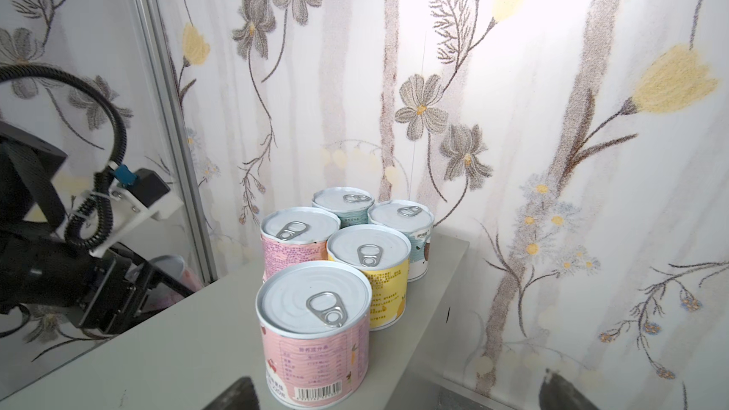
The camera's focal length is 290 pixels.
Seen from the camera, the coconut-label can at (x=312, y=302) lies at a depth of 7 inches.
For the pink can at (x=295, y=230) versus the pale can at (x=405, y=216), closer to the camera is the pink can.
